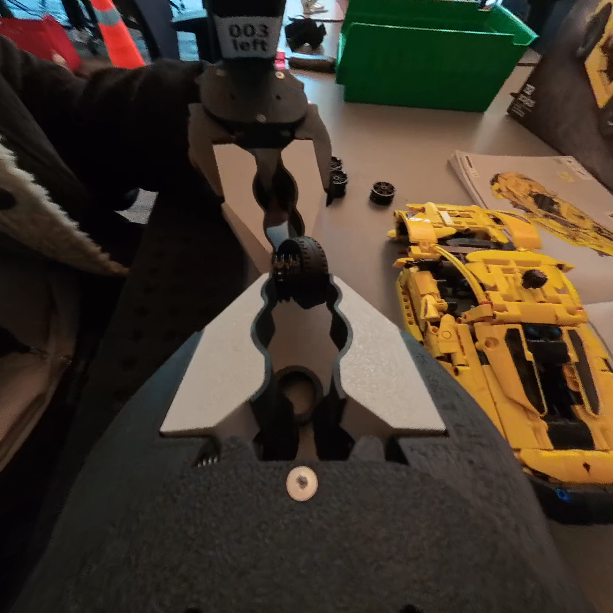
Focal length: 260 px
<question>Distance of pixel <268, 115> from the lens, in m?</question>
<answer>0.173 meters</answer>
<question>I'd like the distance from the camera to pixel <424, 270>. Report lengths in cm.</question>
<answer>22.3 centimeters</answer>
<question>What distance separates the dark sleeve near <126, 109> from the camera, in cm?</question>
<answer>23.3 centimeters</answer>
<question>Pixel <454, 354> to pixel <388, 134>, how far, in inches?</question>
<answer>15.8 inches</answer>
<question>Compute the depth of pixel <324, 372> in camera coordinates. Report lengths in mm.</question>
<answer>211 millimeters</answer>
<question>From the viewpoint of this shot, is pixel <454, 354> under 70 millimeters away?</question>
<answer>no</answer>
